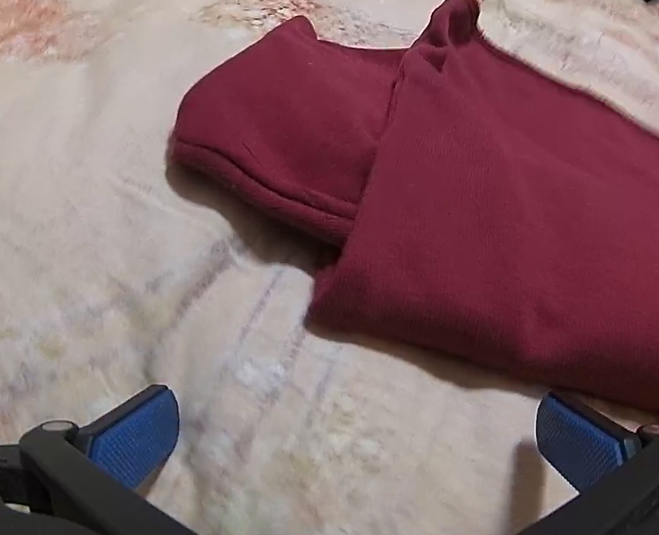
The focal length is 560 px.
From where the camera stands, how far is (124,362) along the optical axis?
0.145 meters

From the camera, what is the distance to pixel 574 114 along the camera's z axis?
323 mm

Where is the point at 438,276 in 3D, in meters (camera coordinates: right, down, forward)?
(0.033, 0.003, 0.168)

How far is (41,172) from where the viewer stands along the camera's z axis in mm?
178

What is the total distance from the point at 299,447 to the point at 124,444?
4.9cm

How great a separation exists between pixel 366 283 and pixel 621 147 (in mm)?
232

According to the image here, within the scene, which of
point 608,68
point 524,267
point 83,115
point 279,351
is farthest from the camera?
point 608,68

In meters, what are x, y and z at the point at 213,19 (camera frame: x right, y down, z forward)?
(-0.070, -0.145, 0.301)

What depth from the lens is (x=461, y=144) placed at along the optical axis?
0.687ft

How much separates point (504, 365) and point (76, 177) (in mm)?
156

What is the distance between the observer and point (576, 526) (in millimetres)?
64

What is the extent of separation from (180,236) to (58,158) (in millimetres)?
60

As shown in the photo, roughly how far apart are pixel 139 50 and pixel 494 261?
7.87 inches

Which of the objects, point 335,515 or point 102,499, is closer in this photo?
point 102,499

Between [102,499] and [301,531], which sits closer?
[102,499]

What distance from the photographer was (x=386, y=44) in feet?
1.181

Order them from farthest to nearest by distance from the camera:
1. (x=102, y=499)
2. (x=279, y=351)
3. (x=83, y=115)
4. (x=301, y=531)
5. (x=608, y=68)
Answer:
1. (x=608, y=68)
2. (x=83, y=115)
3. (x=279, y=351)
4. (x=301, y=531)
5. (x=102, y=499)

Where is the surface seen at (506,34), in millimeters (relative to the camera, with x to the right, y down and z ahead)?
(164, -219, 474)

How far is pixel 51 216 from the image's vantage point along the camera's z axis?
6.58 inches

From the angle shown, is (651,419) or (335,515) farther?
(651,419)

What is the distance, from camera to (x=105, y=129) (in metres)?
0.200

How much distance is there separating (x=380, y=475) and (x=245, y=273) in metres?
0.073

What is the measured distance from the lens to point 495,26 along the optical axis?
1.573 feet
